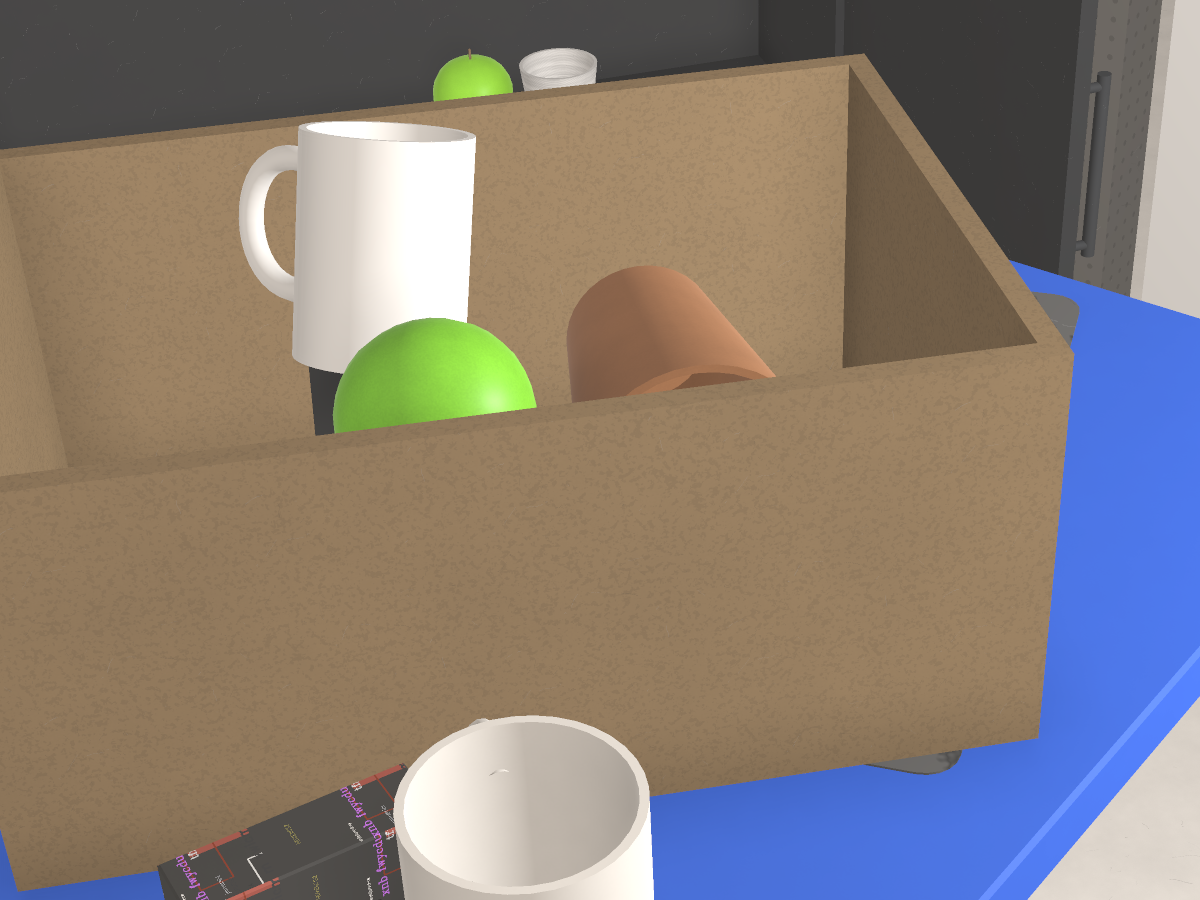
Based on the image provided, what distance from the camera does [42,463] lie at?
87.0cm

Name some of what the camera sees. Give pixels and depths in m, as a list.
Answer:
- mug [366,231]: 0.774 m

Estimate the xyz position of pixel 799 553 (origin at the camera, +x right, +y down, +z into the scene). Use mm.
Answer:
(69, 36, 720)

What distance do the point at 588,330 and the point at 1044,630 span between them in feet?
0.660

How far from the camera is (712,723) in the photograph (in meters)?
0.757

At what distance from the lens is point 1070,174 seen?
1614 millimetres

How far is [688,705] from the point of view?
750mm

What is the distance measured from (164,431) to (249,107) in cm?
119.2

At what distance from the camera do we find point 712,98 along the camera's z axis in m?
0.897

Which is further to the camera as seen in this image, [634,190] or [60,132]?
[60,132]

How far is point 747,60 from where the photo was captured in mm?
2184

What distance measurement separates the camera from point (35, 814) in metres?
0.727

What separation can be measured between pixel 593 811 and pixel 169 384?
36.6cm

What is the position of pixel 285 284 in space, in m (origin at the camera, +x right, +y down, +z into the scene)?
(-0.126, -0.066, 0.832)

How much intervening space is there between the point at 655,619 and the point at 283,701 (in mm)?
132

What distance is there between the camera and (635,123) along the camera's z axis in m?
0.898

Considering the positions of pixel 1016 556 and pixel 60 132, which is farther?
pixel 60 132

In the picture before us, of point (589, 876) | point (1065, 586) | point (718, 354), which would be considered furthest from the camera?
point (1065, 586)
